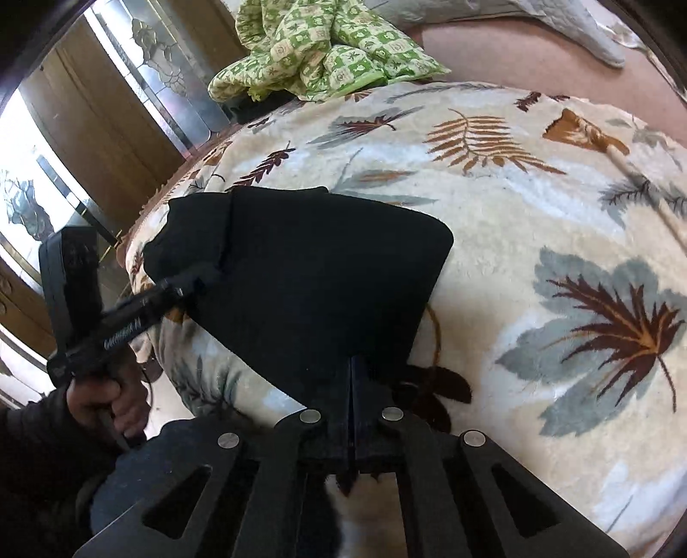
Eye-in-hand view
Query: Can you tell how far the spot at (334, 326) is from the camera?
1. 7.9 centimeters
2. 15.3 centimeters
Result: 2
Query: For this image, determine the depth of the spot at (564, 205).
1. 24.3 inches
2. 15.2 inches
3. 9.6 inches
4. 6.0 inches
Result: 4
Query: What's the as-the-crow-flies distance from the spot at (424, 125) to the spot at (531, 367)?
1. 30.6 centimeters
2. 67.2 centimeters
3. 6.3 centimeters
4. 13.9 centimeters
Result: 1
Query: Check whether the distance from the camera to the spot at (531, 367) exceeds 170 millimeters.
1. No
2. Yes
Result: 1
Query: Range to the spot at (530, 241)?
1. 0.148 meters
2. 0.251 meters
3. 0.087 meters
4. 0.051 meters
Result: 1
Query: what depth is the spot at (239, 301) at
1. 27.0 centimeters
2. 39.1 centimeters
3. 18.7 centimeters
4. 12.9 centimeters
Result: 3
